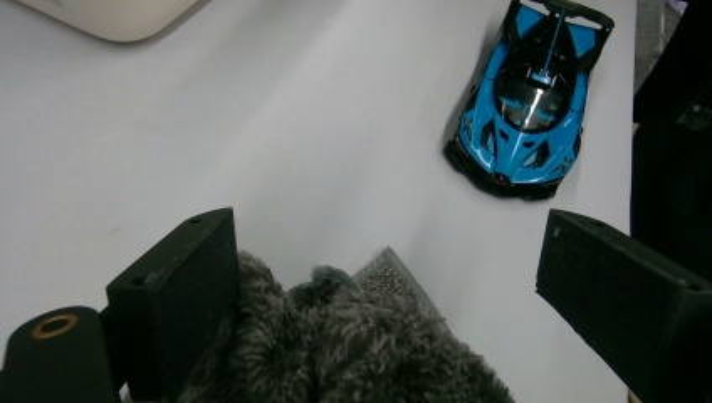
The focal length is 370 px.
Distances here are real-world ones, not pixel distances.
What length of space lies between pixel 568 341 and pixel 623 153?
0.435ft

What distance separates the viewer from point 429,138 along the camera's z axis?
226mm

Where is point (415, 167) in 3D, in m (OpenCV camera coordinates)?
(0.035, -0.021, 0.215)

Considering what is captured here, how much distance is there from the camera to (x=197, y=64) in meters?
0.242

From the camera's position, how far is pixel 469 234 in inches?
7.76

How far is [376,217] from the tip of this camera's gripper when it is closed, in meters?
0.085

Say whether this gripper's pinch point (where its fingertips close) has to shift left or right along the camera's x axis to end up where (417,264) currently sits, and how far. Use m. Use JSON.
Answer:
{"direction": "right", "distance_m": 0.022}

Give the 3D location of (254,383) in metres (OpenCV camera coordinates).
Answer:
(-0.022, 0.039, 0.077)

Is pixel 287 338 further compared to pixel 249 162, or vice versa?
pixel 249 162

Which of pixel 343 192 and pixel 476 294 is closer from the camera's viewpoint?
pixel 476 294

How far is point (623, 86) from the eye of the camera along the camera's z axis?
259mm

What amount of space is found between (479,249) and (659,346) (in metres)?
0.130

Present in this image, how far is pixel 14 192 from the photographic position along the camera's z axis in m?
0.191

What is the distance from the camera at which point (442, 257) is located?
190 mm

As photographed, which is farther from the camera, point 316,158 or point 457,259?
point 316,158

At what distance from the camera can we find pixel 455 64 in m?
0.258

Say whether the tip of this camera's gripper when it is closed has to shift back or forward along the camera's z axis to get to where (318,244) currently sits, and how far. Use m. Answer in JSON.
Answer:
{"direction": "forward", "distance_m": 0.075}

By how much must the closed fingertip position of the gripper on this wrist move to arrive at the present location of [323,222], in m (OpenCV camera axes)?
(-0.027, 0.004, 0.081)

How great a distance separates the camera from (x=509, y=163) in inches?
7.76

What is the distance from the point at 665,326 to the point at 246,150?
0.198 m

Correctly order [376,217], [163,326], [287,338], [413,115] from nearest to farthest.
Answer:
1. [163,326]
2. [287,338]
3. [376,217]
4. [413,115]

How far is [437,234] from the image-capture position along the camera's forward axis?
0.642 feet

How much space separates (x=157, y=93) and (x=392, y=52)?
159 millimetres

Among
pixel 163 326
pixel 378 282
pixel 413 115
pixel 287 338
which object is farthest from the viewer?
pixel 413 115

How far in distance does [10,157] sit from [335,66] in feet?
0.643

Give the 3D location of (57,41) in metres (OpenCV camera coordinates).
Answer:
(-0.200, -0.108, 0.243)

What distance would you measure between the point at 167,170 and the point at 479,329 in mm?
185
